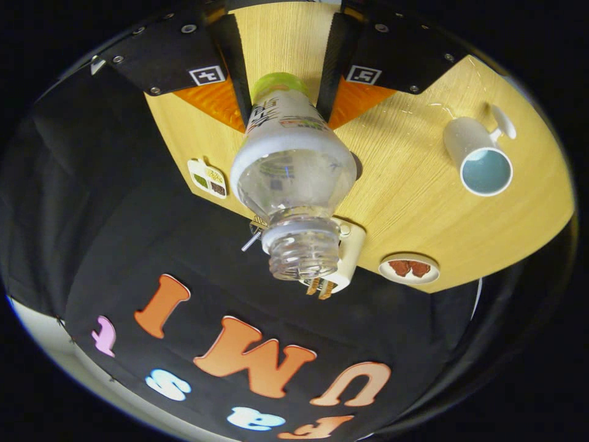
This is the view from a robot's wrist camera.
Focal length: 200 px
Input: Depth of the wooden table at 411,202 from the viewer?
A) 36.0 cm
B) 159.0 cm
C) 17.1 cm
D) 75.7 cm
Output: A) 36.0 cm
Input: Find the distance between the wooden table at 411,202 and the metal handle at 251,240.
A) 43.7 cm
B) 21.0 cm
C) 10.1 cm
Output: A) 43.7 cm
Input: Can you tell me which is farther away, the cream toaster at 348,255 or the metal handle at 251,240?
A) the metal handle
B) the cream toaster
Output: A) the metal handle
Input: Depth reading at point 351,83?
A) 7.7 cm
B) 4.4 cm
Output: A) 7.7 cm
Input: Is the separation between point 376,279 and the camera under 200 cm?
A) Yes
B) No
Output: A) Yes
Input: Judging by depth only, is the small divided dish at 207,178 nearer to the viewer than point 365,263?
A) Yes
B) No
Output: A) Yes
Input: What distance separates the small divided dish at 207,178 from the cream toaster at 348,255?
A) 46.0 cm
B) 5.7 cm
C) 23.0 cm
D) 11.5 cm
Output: A) 46.0 cm
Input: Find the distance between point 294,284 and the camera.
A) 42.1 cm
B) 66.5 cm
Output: B) 66.5 cm
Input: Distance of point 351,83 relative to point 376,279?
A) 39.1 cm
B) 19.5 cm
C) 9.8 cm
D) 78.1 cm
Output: D) 78.1 cm
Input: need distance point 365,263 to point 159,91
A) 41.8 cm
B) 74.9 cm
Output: B) 74.9 cm
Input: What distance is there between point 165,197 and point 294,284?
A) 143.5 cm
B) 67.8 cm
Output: B) 67.8 cm
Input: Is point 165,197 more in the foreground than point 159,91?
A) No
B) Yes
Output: A) No
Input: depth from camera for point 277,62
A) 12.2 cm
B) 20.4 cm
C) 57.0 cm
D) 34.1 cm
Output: B) 20.4 cm
